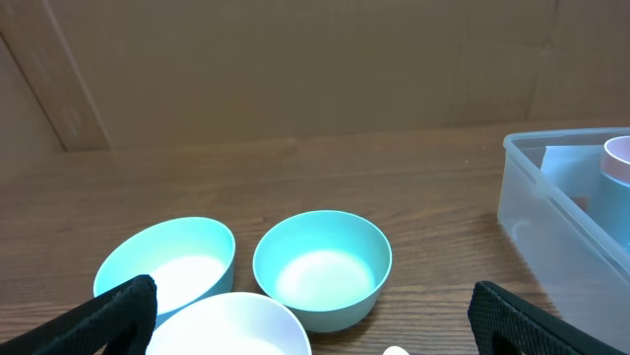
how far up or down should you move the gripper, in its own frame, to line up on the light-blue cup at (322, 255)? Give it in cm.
Go 14.6 centimetres down.
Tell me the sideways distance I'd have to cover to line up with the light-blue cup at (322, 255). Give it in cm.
It comes to 0.6 centimetres to the right.
